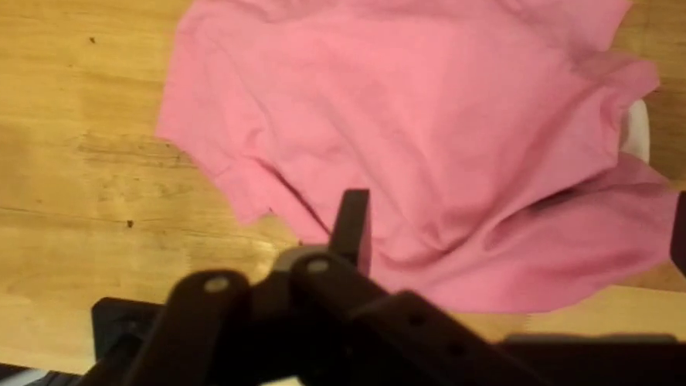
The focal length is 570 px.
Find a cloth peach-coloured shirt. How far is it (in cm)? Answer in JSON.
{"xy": [399, 71], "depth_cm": 31.3}
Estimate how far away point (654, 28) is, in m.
0.36
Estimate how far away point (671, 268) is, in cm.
40.2
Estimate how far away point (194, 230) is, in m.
0.44
